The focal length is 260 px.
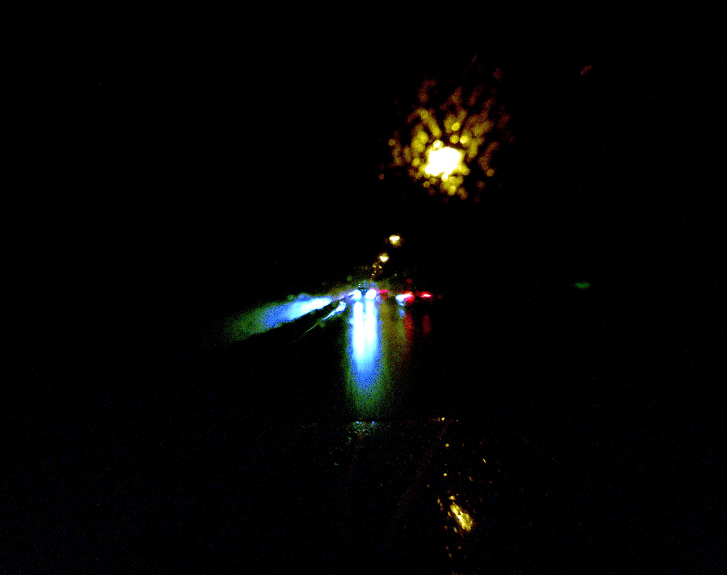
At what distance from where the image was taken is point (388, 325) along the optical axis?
36.1 feet

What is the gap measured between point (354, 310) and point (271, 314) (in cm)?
989

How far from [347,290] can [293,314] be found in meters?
34.5

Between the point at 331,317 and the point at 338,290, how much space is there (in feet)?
56.3

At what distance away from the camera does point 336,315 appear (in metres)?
15.8

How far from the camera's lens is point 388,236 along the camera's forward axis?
1741cm

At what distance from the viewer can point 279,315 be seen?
9.97 m

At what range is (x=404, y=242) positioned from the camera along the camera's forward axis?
1974 centimetres

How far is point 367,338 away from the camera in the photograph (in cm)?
851

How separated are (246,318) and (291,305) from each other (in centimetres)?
410

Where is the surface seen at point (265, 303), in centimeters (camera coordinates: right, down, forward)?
(-344, 45, 880)

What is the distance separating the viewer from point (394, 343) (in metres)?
7.58

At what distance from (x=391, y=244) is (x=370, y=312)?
691 centimetres

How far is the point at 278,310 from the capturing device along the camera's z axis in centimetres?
1009

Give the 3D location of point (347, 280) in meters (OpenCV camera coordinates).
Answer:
(-3.20, -1.87, 47.41)

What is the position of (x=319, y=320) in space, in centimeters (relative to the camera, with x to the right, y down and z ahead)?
(-221, 147, 1230)

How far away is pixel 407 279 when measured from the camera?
43396mm
